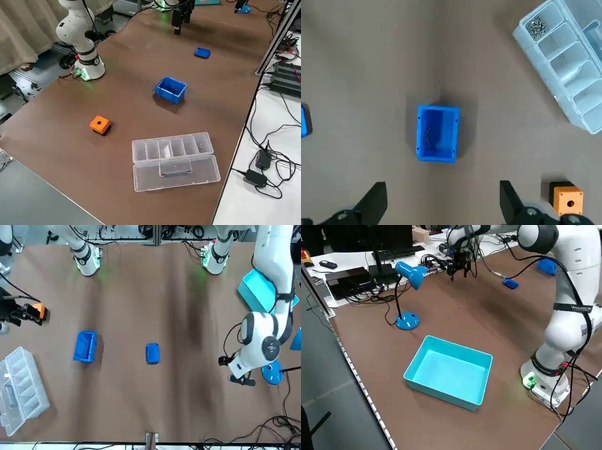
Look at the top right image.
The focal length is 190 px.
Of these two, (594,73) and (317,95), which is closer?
(594,73)

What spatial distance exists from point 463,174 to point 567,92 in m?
0.39

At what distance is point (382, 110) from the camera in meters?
0.61

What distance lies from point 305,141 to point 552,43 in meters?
0.83

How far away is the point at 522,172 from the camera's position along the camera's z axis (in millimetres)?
617

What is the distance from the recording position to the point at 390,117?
24.09 inches

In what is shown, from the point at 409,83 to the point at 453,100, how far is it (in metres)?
0.14

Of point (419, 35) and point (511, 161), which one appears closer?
point (419, 35)

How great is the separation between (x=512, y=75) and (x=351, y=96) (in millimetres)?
503

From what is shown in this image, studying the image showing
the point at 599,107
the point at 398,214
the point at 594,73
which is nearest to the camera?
the point at 594,73

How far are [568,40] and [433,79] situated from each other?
1.257 feet

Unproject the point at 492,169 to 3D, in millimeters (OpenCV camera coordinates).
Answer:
(134, 186, 620)

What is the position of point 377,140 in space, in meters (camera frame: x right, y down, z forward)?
(-0.239, 0.092, 0.623)

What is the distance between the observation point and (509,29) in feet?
1.84

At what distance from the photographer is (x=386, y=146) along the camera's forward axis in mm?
625

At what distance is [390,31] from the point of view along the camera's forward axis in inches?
22.75

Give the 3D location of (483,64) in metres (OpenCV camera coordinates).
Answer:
(0.096, -0.145, 0.579)

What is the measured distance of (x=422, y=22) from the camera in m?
0.57

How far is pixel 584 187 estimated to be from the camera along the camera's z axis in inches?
24.18

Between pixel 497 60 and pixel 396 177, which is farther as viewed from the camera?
pixel 396 177

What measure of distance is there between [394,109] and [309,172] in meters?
0.37

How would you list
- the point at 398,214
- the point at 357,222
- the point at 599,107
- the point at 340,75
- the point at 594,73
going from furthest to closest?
1. the point at 398,214
2. the point at 340,75
3. the point at 599,107
4. the point at 594,73
5. the point at 357,222

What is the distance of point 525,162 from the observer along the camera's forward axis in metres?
0.61
